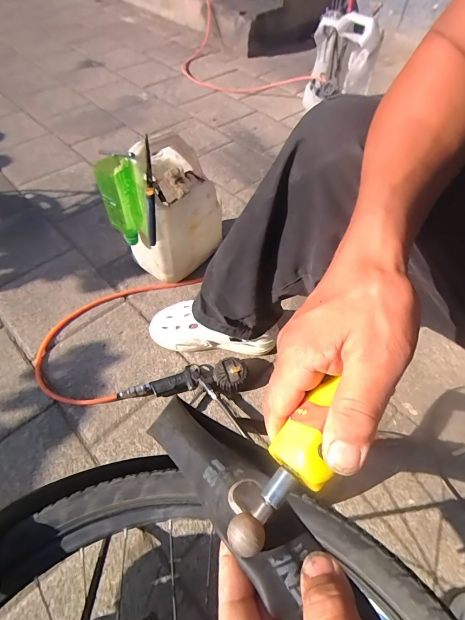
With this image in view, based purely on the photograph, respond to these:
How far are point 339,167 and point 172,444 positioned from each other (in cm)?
31.1

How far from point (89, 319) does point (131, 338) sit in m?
0.12

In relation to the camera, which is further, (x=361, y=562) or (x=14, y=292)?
(x=14, y=292)

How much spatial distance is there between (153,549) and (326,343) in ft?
1.74

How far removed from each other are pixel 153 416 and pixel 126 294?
31.7cm

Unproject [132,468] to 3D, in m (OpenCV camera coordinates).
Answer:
(-0.152, 0.242, 0.527)

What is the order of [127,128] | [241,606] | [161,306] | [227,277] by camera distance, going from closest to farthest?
[241,606], [227,277], [161,306], [127,128]

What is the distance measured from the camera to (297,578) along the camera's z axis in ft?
0.65

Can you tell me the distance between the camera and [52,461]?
63.6cm

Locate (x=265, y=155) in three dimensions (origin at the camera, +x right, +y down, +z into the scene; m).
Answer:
(0.122, -0.574, 1.283)

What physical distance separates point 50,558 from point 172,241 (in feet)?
1.86

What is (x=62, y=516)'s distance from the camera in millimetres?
404

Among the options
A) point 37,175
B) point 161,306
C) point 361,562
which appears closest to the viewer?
point 361,562

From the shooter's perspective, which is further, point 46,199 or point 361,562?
point 46,199

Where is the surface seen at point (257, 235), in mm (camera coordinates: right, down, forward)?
(32, -98, 453)

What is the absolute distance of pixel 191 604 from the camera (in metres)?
0.51

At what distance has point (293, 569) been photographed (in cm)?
20.0

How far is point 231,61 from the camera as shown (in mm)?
2095

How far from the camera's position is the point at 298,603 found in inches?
7.55

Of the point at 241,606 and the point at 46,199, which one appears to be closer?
the point at 241,606

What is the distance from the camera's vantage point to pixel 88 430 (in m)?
0.65

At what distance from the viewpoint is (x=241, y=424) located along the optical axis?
0.66 metres

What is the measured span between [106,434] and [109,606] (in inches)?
10.00
